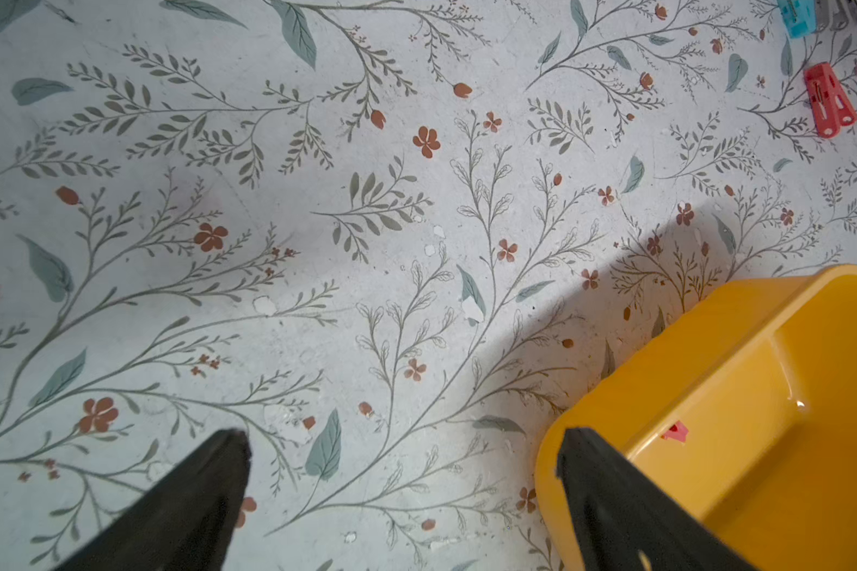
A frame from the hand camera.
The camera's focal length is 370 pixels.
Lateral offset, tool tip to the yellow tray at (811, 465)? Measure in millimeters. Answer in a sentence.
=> Relative to the jaws, the side-to-side position of the yellow tray at (811, 465) is 281 millimeters to the right.
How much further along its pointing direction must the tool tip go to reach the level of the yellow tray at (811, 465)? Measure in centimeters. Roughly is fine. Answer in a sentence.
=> Looking down the gripper's axis, the fingertips are behind the yellow tray at (811, 465) by 10 centimeters.
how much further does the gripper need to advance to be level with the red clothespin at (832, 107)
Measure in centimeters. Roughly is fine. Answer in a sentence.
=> Only counting the approach direction, the red clothespin at (832, 107) is forward of the fingertip plane by 26 centimeters.
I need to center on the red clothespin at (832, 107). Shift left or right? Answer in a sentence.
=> To line up with the red clothespin at (832, 107), the gripper must shift right.
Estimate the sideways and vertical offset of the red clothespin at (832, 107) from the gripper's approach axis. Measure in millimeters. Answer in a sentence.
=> It's 348 millimeters to the right and 43 millimeters up in the gripper's frame.
